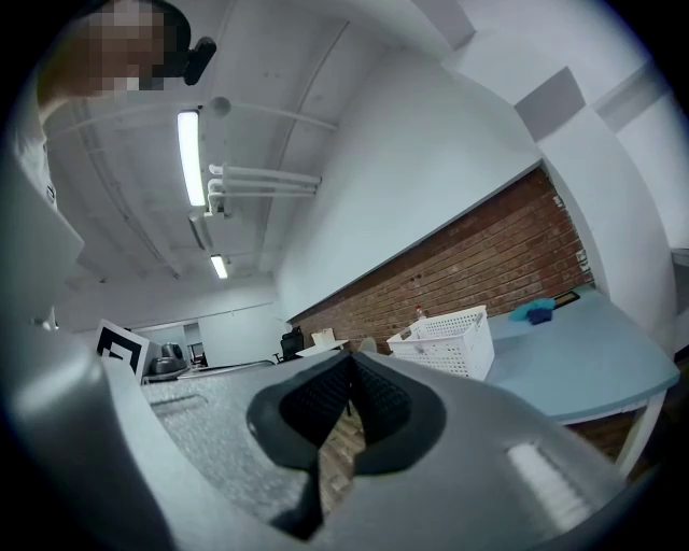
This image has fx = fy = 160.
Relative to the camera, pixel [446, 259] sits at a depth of 1.05 m.
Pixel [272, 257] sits 4.24 m from the camera.
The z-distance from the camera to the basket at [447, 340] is 0.42 m.
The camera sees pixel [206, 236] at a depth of 2.09 m.
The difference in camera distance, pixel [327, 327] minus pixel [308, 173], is 0.45 m.
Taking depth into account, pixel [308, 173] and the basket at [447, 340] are 2.59 m apart.
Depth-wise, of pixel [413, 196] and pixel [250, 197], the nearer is pixel [413, 196].
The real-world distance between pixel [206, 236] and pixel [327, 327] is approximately 2.51 m.
